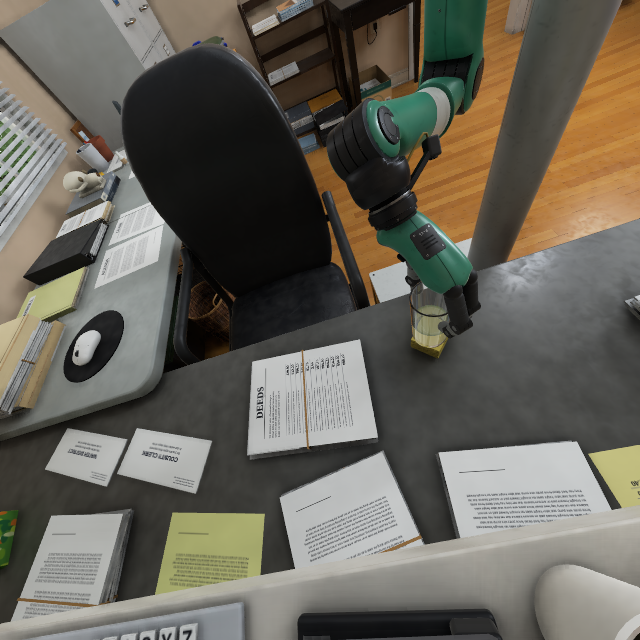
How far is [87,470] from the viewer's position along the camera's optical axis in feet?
2.212

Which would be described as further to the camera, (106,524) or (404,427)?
(106,524)

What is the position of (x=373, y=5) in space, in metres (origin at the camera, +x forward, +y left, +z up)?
(1.750, -0.352, 2.067)

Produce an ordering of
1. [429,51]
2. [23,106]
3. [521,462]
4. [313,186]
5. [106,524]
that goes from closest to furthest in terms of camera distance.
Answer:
[521,462]
[429,51]
[106,524]
[313,186]
[23,106]

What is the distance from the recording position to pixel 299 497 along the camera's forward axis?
50.2 cm

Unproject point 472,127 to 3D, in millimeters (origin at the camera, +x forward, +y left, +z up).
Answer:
(1991, -1140, 1439)

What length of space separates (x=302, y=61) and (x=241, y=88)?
233.4 centimetres

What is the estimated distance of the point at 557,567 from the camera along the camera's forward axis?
0.194m

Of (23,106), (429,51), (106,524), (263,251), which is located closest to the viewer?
(429,51)

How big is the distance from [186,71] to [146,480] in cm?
97.1

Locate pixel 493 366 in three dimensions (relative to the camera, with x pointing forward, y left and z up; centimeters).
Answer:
(52.6, -34.3, -9.2)

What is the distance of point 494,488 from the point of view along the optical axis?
0.427 metres

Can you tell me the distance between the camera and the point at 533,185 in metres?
0.635

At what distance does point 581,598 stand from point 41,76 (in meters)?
2.729

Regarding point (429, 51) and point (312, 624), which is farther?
point (429, 51)

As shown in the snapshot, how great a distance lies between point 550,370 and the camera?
19.50 inches

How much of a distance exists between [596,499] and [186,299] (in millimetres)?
1012

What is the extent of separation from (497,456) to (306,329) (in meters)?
0.463

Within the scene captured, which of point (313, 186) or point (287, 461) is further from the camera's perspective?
point (313, 186)

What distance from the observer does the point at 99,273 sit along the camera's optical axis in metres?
1.042

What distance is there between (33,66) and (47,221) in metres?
0.963

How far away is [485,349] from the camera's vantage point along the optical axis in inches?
21.49

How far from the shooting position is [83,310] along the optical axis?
949 mm
